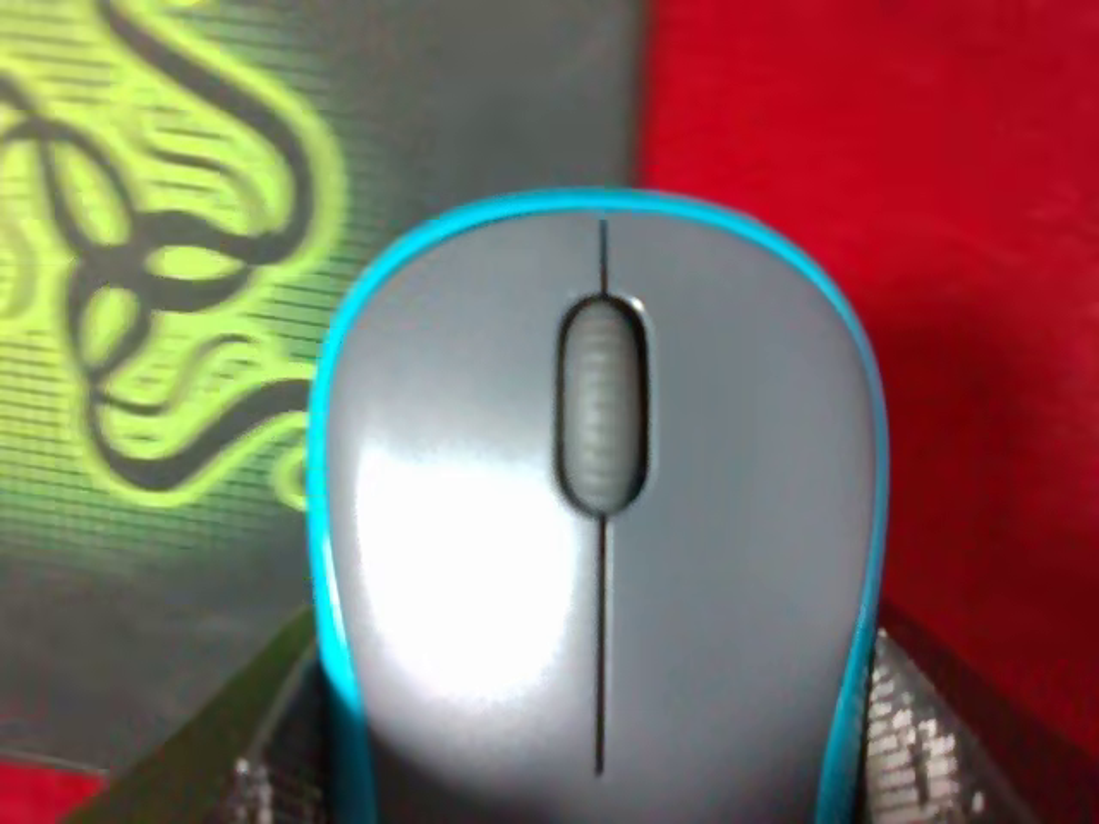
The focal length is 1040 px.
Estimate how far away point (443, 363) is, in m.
0.101
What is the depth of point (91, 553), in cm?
23.5
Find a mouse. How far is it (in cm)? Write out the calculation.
Position in the image: (596, 467)
Opposite edges: (308, 506), (886, 506)
Size in pixels = 886 - 308 = 578 px
Real size: about 5.8 cm
Depth = focal length * real size / size in pixels = 1040 * 5.8 / 578 = 10.4 cm
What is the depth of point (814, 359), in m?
0.102
